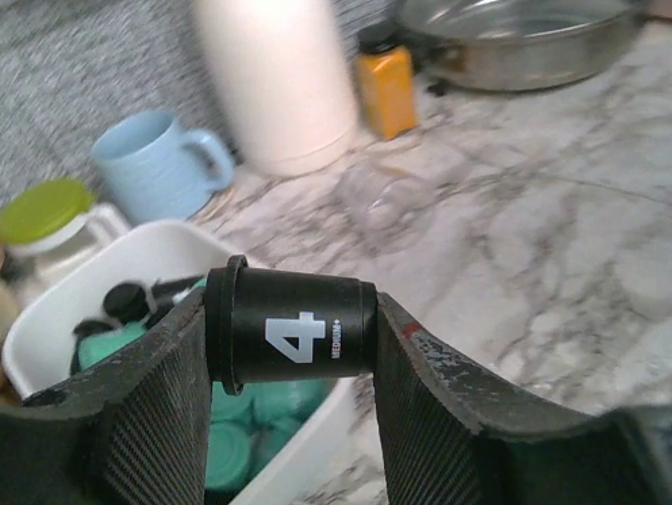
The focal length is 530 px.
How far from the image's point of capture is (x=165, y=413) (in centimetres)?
8.4

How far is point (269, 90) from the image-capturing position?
47.1cm

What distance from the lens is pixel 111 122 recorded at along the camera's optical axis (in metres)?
0.557

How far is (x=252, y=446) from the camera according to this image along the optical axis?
0.301 meters

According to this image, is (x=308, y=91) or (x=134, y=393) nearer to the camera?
(x=134, y=393)

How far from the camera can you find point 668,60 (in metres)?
0.547

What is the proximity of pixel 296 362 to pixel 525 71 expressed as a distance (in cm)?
47.8

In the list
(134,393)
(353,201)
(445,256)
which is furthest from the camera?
(353,201)

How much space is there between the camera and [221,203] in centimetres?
52.7

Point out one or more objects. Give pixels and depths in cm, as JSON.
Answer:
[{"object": "black capsule", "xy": [276, 337], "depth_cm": 13.1}]

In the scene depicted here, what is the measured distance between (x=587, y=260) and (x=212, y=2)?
35.6cm

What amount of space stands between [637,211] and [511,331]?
0.148 metres

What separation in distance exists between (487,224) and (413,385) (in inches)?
14.15

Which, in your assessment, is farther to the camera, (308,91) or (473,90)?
(473,90)

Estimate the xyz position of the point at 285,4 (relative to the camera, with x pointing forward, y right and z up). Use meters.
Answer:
(0.433, -0.042, 0.207)

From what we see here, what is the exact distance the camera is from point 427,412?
8.6cm

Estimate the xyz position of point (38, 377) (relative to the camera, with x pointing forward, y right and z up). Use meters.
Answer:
(0.359, -0.209, -0.087)

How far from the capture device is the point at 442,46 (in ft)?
1.746
